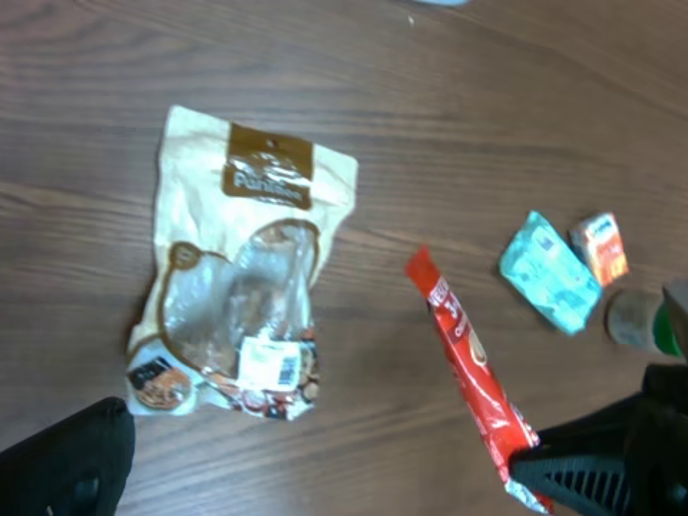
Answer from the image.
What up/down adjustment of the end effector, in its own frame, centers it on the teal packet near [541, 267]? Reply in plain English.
Go 0.150 meters down.

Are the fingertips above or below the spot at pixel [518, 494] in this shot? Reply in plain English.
In the shot, the fingertips are above the spot at pixel [518, 494].

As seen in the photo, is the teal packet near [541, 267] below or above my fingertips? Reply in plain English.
The teal packet near [541, 267] appears above the fingertips in the photo.

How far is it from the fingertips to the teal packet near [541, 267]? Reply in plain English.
It measures 0.431 meters.

